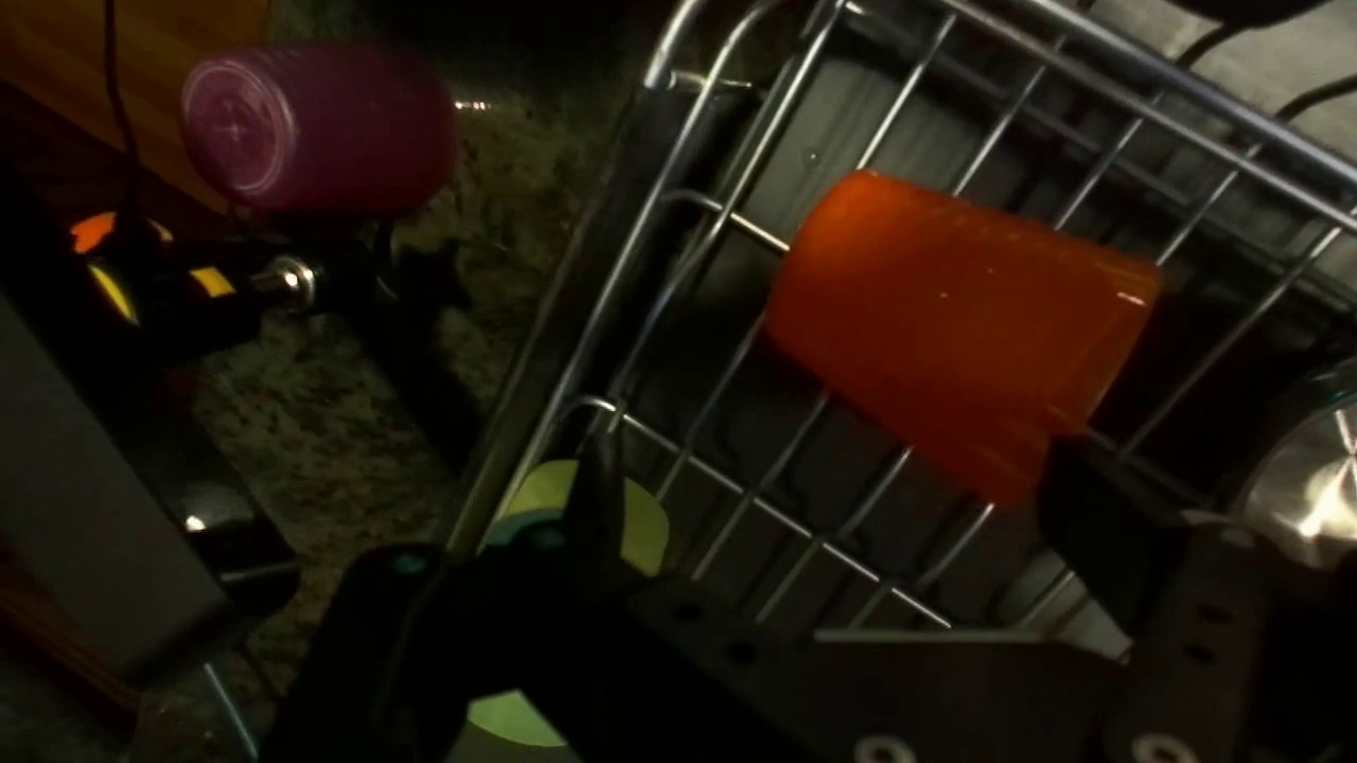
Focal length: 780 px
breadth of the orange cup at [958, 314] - 3.4 inches
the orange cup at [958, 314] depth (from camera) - 7.8 inches
